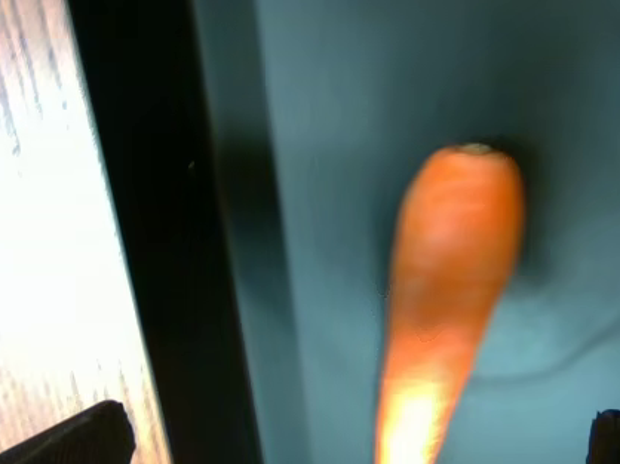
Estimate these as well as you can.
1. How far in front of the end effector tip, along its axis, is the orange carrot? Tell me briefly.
The along-axis distance from the fingertips to the orange carrot works out to 38 mm.
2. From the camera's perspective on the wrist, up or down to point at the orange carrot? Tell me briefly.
Going by the hand-eye camera, the hand must shift toward the orange carrot up.
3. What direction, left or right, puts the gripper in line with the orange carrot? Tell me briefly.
To line up with the orange carrot, the gripper must shift right.
